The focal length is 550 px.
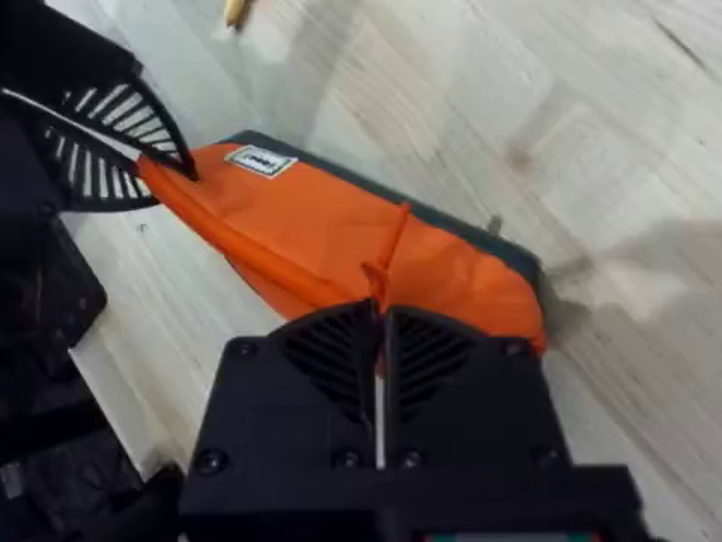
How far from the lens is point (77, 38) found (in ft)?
0.80

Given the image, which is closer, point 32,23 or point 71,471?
point 32,23

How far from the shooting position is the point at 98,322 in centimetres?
44.5

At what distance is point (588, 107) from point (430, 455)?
8.37 inches

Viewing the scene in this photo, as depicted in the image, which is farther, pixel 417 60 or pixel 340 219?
pixel 417 60

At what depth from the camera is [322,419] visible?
125 millimetres

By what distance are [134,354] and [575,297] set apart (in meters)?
0.33

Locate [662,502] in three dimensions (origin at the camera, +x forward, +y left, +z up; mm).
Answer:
(260, -144, -111)

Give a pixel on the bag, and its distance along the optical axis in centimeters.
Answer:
(316, 226), 25.0 centimeters

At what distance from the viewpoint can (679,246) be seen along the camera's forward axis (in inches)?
9.81

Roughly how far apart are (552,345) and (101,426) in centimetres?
156.4

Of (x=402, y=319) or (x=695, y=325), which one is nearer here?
(x=402, y=319)

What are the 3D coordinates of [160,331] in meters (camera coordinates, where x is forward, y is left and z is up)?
(0.413, 0.149, -0.045)

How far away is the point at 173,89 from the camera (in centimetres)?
38.9

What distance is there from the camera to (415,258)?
0.758 feet

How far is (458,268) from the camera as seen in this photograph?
23.2 cm

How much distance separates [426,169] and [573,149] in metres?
0.08

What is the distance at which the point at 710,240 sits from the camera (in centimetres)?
24.3
